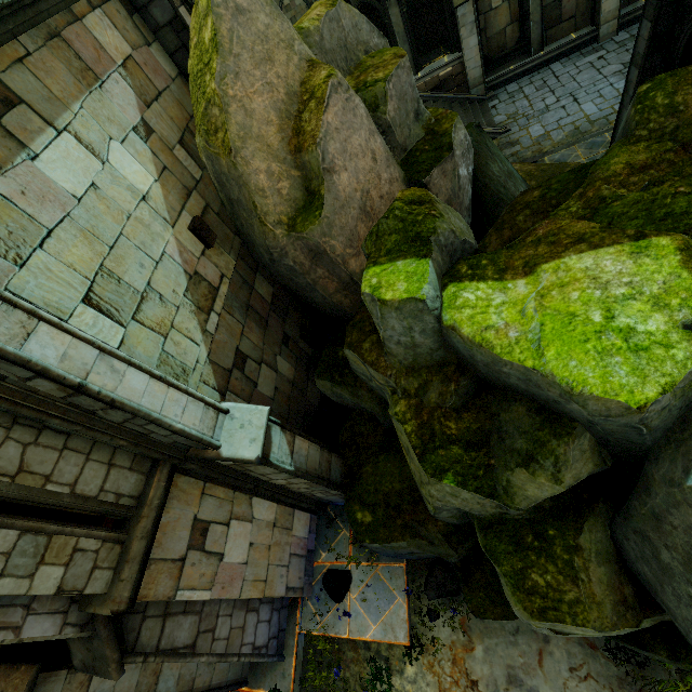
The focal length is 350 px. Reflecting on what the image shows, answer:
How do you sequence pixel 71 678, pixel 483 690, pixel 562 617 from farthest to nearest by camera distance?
pixel 483 690 > pixel 71 678 > pixel 562 617

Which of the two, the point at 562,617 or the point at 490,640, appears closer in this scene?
the point at 562,617

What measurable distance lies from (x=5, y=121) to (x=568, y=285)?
6561 mm

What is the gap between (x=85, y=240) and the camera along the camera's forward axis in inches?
177

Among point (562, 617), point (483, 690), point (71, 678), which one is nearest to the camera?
point (562, 617)

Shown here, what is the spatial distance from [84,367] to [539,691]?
750 centimetres

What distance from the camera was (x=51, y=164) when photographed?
4328 millimetres

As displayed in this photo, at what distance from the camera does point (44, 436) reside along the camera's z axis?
3689 millimetres

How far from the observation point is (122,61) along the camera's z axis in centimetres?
571

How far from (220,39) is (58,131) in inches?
99.4

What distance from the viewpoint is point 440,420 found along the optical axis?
15.7ft

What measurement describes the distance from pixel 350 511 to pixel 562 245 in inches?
208

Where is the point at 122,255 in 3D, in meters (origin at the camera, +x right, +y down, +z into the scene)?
(-3.18, -1.29, 4.93)

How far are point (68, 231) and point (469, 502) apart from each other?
615 cm

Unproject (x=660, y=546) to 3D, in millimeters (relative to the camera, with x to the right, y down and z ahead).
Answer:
(3223, 2058, 3551)

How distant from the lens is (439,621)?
603 centimetres

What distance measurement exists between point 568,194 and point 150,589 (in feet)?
29.8

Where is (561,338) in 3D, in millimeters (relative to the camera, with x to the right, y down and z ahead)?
(2097, -68, 3363)

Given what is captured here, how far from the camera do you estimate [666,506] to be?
3.40m

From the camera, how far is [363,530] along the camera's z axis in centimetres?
604

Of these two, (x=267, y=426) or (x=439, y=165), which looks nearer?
(x=267, y=426)

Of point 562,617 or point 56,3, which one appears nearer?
point 562,617

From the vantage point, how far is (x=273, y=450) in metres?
5.30
